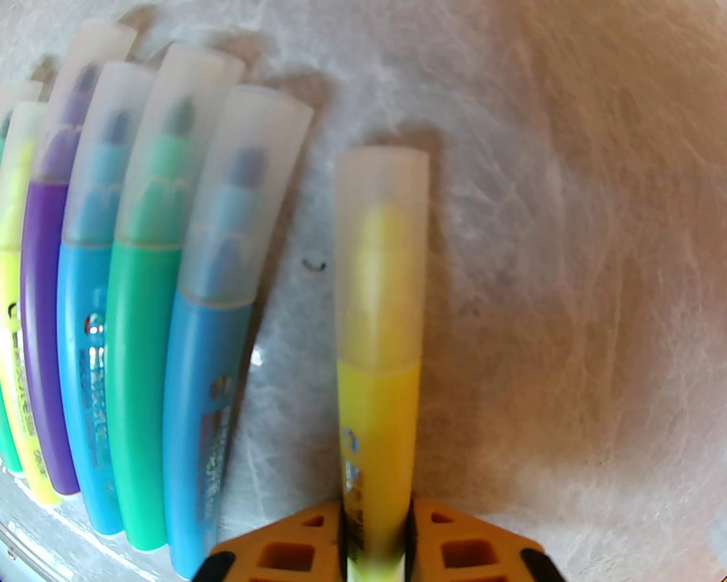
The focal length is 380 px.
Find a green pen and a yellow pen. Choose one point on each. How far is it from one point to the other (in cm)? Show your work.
Green pen: pixel (195, 77), depth ≈ 5.1 cm
Yellow pen: pixel (382, 185), depth ≈ 5.5 cm
Offset across the image ≈ 3.9 cm
Depth offset = 5.5 - 5.1 = 0.4 cm
Straight-line distance = √(offset across the image² + depth offset²) = √(3.9² + 0.4²) = 3.9 cm
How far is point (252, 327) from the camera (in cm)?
7.3
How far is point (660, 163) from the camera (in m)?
0.06
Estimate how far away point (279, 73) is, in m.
0.06
